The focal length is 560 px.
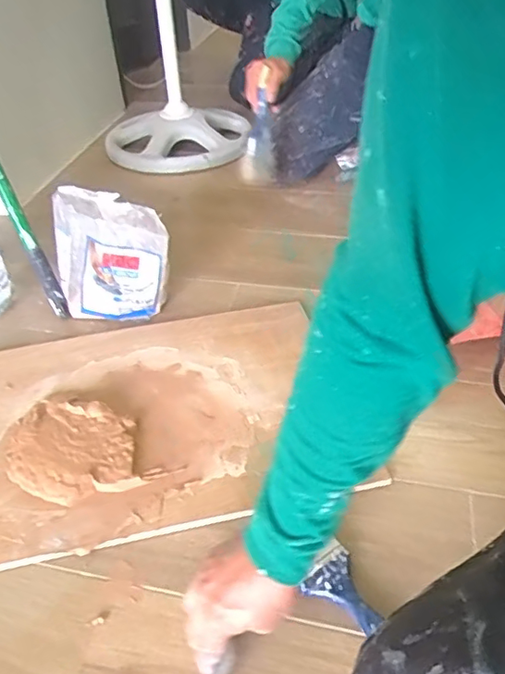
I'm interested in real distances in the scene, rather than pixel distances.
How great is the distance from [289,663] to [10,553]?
0.344 meters

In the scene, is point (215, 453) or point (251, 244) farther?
point (251, 244)

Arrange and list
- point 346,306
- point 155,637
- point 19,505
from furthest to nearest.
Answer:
point 19,505 > point 155,637 > point 346,306

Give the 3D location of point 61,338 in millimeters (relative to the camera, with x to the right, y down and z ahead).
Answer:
(-336, 2, 981)

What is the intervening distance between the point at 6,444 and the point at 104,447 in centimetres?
14.8

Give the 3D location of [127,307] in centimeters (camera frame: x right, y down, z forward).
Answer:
(-22.0, -5.1, 98.2)

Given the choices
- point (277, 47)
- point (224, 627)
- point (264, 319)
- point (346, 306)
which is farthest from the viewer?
point (277, 47)

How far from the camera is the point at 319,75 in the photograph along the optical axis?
1293 millimetres

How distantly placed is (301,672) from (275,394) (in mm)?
375

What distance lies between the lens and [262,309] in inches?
39.49

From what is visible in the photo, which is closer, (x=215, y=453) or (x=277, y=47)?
(x=215, y=453)

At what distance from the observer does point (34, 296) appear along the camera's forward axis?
3.590ft

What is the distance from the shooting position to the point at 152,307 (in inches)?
39.48

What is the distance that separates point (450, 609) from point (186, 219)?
108.8cm

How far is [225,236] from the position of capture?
121.7 centimetres

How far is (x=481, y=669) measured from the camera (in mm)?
255

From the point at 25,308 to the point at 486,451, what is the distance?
835 mm

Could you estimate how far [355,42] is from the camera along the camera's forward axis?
1.278 meters

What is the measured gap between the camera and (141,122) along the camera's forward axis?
1688mm

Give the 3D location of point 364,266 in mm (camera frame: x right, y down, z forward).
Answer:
(61, -38, 307)

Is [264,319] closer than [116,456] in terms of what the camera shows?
No

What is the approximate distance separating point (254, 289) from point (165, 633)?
638 millimetres

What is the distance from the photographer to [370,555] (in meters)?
0.642
